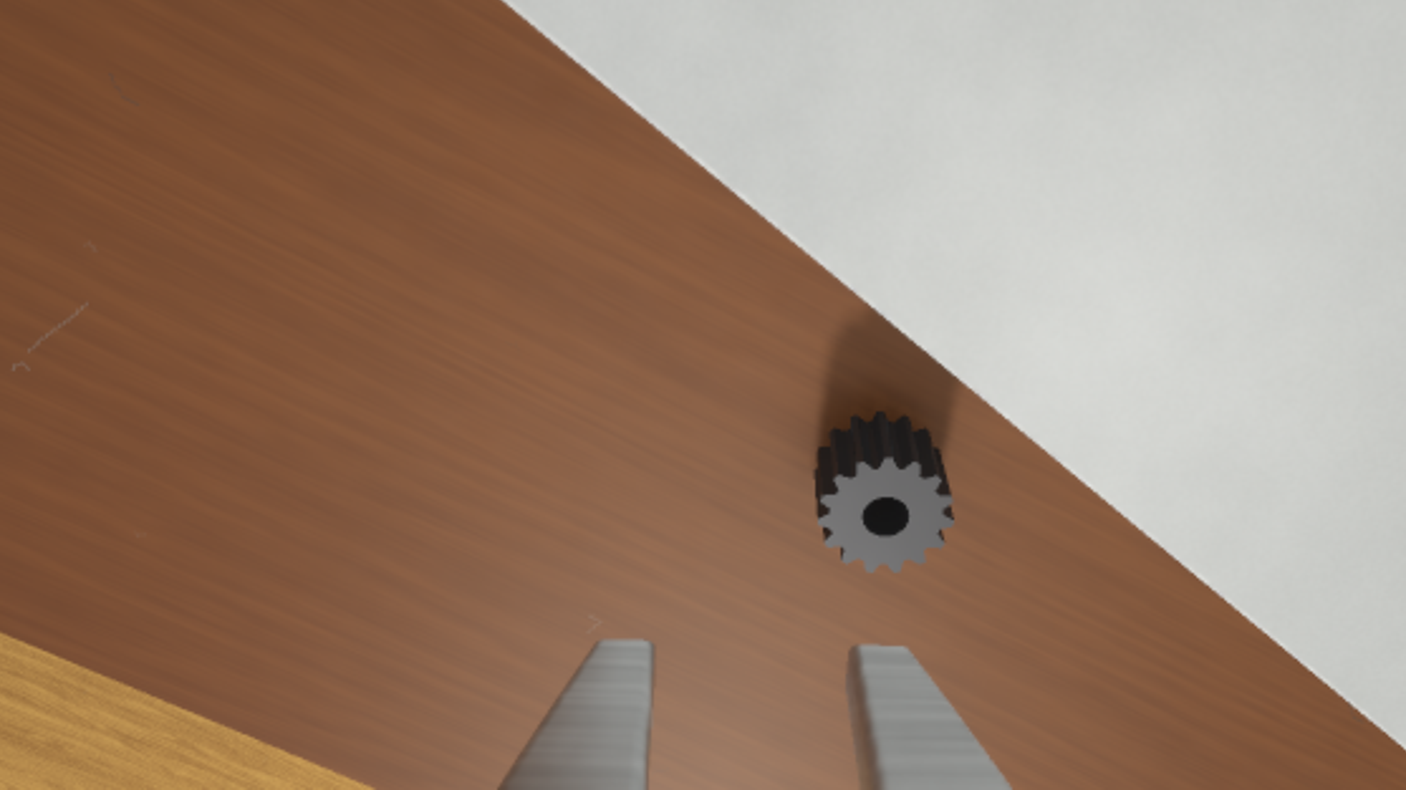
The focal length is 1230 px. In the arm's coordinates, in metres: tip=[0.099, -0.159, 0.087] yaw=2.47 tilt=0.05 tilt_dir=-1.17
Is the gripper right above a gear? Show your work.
Gear: pixel (872, 473)
Going straight down, the gripper lands at: (757, 251)
Error right in the image ≈ 0.022 m
Error up in the image ≈ -0.035 m
Image right, in the arm's axes = (cos(yaw), sin(yaw)) = (cos(2.47), sin(2.47)) = (-0.783, 0.622)
Image up, in the arm's axes = (-sin(yaw), cos(yaw)) = (-0.622, -0.783)
Move = error right · image right + error up · image up = 0.022 · (-0.783, 0.622) + (-0.035) · (-0.622, -0.783) = (0.005, 0.041) m
Target = tip + move = (0.099, -0.159) + (0.005, 0.041) = (0.104, -0.118) m
Length of the move = √(0.005² + 0.041²) = 0.041 m
Lined up (within 0.02 m)? 0.041 ≥ 0.02, so no
